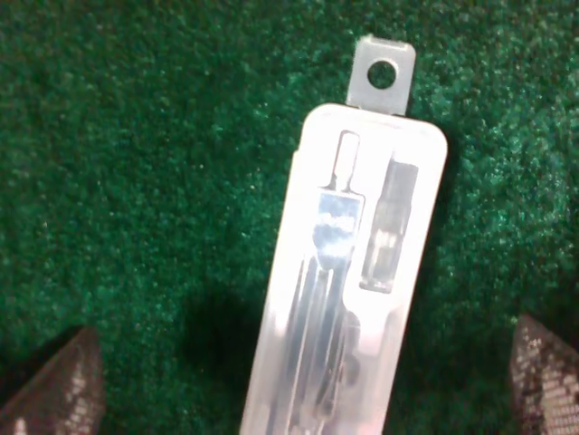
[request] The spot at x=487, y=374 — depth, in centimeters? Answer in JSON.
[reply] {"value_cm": 15.6}
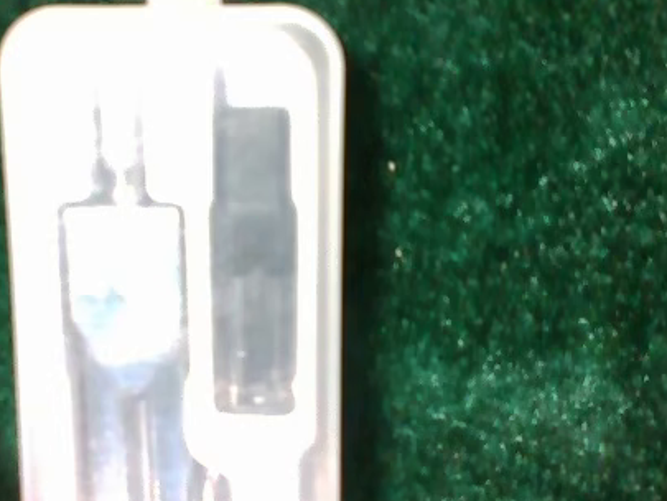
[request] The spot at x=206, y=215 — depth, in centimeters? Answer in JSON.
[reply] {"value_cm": 10.4}
